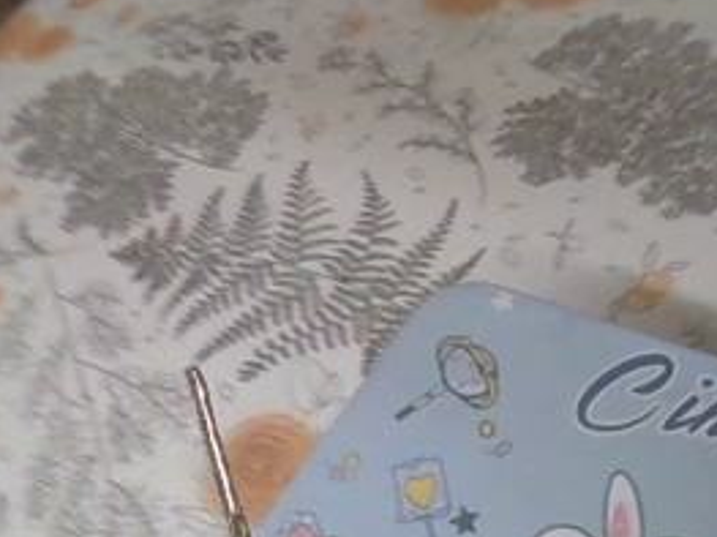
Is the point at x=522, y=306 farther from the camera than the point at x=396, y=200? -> Nope
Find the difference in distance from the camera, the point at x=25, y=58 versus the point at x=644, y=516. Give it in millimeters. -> 362 mm
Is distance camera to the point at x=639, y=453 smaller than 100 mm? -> Nope
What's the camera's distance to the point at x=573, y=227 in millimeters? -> 363 mm
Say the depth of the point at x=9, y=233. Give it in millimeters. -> 471 mm
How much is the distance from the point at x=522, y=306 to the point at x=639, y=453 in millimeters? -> 47 mm
